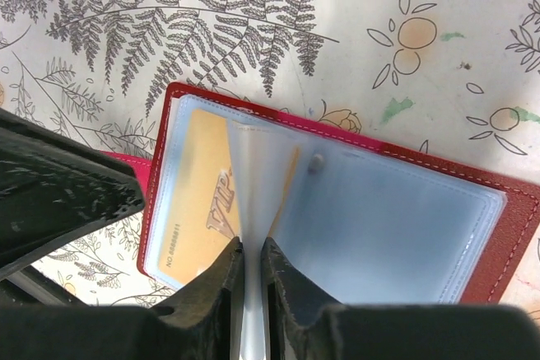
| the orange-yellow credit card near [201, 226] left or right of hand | Left. |
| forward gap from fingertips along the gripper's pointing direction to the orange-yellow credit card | 1.8 centimeters. |
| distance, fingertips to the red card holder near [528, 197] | 10.2 centimeters. |
